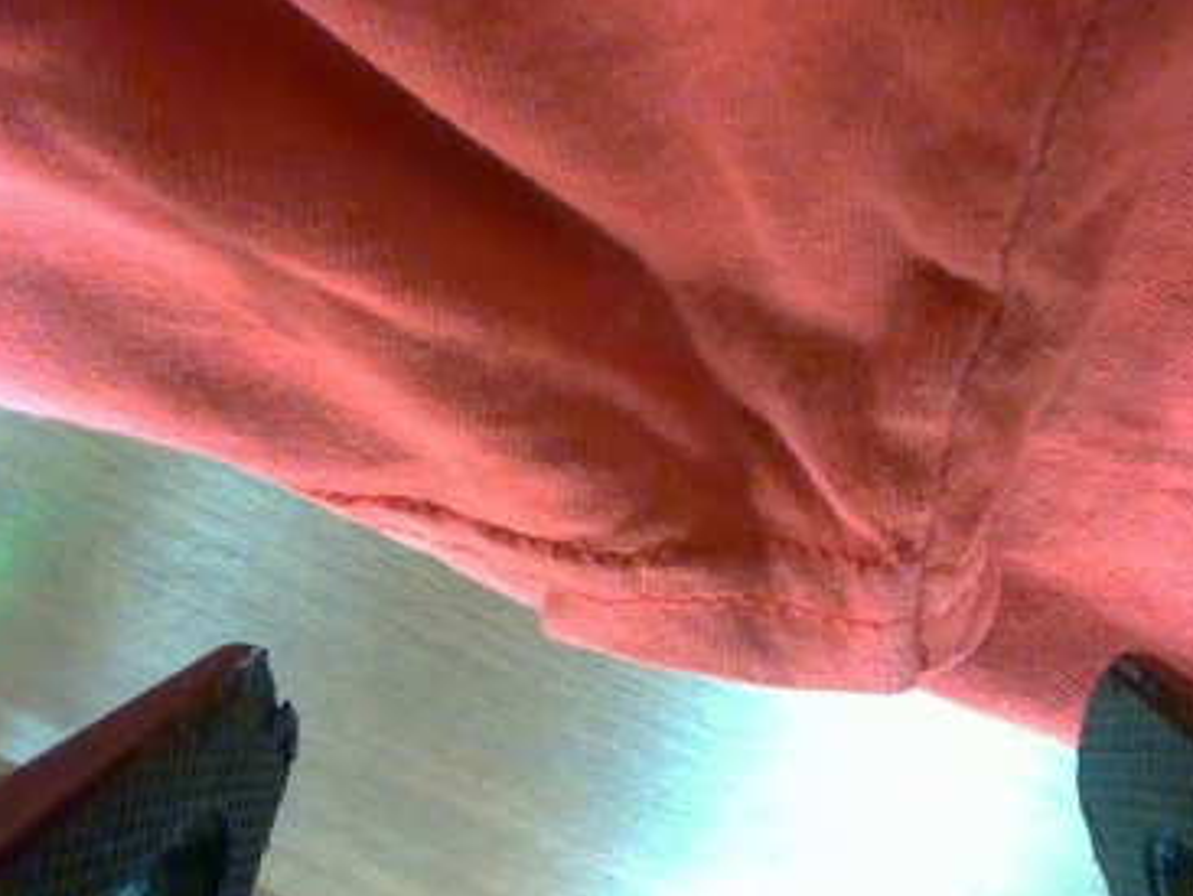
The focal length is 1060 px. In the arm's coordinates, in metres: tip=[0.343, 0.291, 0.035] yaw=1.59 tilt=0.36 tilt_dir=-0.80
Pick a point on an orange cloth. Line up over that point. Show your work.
Orange cloth: pixel (920, 193)
Spot straight below the gripper: (713, 597)
Error right in the image ≈ 0.013 m
Error up in the image ≈ 0.045 m
Image right, in the arm's axes = (cos(yaw), sin(yaw)) = (cos(1.59), sin(1.59)) = (-0.019, 1.000)
Image up, in the arm's axes = (-sin(yaw), cos(yaw)) = (-1.000, -0.019)
Move = error right * image right + error up * image up = 0.013 * (-0.019, 1.000) + 0.045 * (-1.000, -0.019) = (-0.045, 0.012) m
Target = tip + move = (0.343, 0.291) + (-0.045, 0.012) = (0.298, 0.303) m
Length of the move = sqrt((-0.045)^2 + 0.012^2) = 0.047 m
Lined up before moving (within 0.02 m)? 0.047 >= 0.02, so no
